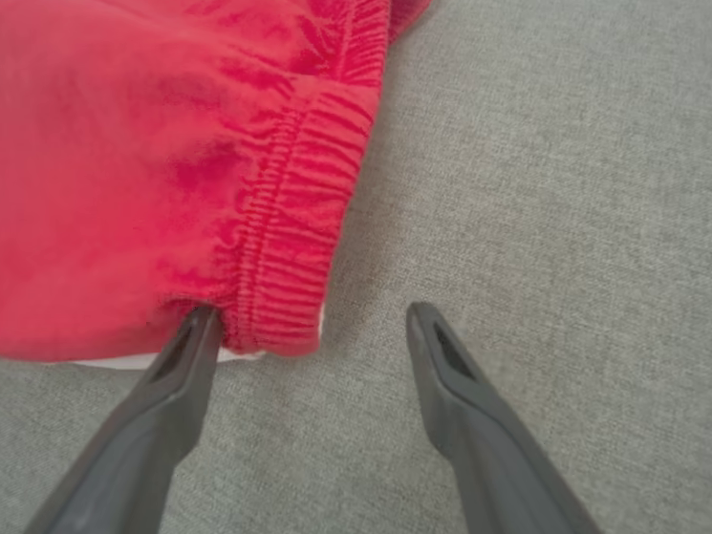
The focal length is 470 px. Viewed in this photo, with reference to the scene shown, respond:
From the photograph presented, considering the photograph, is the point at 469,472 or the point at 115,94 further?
the point at 115,94

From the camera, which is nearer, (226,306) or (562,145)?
(226,306)

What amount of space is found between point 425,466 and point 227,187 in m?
0.084

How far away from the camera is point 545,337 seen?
126mm

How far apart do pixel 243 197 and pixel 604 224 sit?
0.102 meters

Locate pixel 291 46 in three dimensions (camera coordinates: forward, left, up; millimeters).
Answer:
(137, 19, 65)

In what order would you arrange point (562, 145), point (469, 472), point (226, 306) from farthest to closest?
point (562, 145) → point (226, 306) → point (469, 472)

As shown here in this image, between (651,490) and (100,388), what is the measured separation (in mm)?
147

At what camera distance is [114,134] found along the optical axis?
0.123 metres

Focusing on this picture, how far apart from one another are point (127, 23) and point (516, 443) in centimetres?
14.1

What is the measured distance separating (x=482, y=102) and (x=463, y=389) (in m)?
0.111

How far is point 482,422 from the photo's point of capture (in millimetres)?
78

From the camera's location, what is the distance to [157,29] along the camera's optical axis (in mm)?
125

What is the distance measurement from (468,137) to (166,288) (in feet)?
0.344

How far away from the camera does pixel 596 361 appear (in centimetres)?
12.2

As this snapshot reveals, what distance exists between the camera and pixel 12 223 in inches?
5.37

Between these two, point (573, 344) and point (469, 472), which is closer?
point (469, 472)

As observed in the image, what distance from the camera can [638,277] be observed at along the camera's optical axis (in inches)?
5.11

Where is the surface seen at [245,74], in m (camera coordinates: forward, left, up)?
(0.114, 0.027, 0.047)

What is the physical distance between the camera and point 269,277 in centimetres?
10.7

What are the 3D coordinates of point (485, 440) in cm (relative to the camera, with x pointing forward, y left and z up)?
(7.5, -2.0, -2.8)

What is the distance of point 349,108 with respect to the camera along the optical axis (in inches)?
4.51

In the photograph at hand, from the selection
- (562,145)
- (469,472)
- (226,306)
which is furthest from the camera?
(562,145)
